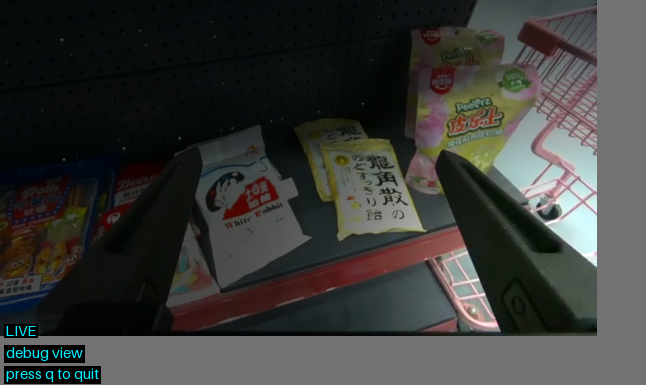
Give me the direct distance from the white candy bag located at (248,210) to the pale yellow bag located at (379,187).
~20.6 centimeters
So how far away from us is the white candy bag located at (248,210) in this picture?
~43.5 centimeters
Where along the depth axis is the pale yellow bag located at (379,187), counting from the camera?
~48.2 centimeters
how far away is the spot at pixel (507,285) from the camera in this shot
~8.6 centimeters
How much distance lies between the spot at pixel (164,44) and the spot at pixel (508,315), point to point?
~48.9 centimeters
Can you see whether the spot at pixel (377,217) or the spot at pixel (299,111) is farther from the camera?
the spot at pixel (299,111)
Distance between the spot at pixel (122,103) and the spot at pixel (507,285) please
~52.7 centimeters
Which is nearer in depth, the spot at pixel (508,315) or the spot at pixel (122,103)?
the spot at pixel (508,315)
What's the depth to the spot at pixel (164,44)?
~43.8 centimeters
